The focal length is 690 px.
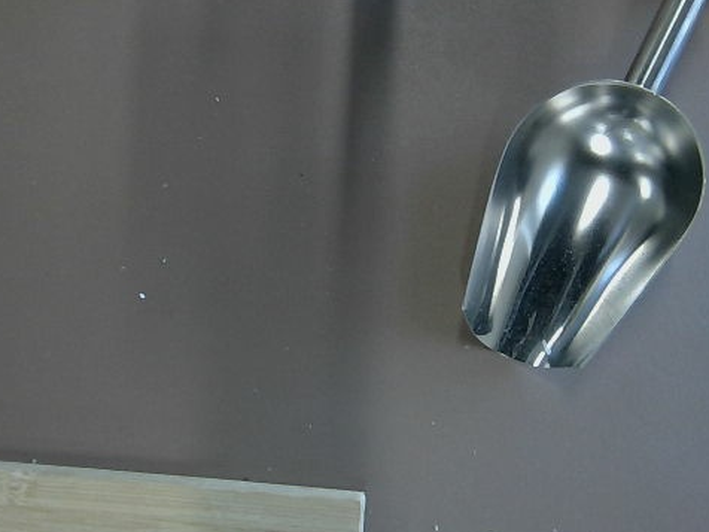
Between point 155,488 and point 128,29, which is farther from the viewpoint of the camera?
point 128,29

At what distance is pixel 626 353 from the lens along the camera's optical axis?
0.37 metres

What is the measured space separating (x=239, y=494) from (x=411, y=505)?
93mm

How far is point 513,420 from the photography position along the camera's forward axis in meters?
0.37

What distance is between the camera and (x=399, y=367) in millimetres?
376

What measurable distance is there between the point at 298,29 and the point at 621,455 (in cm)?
29.5

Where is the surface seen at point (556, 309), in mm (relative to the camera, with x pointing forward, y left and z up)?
(353, -104, -22)

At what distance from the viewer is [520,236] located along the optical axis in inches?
13.89

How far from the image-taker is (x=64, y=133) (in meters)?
0.40

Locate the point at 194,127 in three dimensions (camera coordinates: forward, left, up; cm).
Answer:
(39.6, 9.1, 7.9)

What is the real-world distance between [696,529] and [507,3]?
0.30m

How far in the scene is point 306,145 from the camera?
390 mm

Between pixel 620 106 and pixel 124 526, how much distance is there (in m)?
0.33

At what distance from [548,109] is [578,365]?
13.0cm

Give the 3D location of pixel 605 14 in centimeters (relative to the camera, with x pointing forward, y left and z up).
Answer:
(38.3, -13.9, 14.0)

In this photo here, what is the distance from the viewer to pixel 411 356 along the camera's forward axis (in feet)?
1.24

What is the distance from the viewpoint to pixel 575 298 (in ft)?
1.15

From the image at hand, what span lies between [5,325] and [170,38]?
0.19 metres

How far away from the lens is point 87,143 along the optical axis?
1.313 feet

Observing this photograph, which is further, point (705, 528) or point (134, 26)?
point (134, 26)

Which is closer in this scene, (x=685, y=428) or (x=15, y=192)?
(x=685, y=428)
